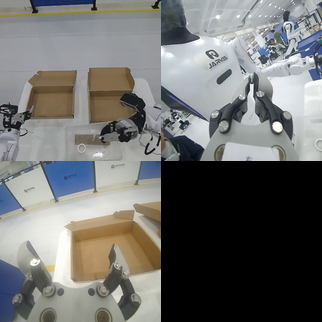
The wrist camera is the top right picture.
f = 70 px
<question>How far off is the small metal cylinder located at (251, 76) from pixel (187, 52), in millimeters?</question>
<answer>Around 198 mm.</answer>
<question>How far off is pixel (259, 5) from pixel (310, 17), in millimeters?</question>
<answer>Around 3417 mm.</answer>
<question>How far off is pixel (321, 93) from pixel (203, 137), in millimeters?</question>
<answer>Around 3032 mm.</answer>
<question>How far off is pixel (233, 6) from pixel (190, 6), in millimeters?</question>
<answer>Around 2211 mm.</answer>
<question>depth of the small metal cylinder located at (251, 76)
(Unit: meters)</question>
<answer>Around 0.125 m.</answer>
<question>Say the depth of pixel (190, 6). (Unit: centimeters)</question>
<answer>Around 268.0 cm.</answer>
